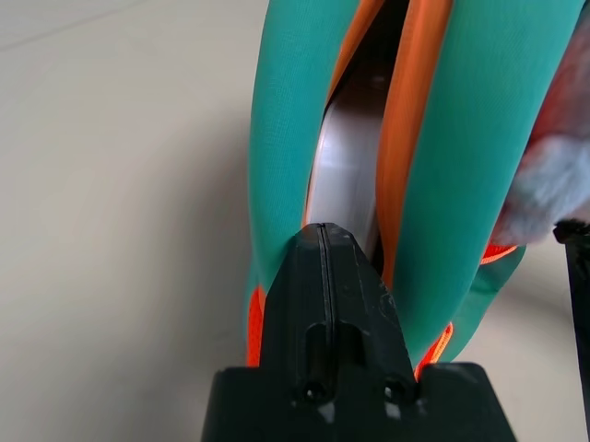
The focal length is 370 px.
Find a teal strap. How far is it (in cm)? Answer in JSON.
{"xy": [502, 48], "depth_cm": 8.2}
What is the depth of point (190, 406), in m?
0.19
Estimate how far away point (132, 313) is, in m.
0.21
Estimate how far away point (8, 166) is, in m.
0.24
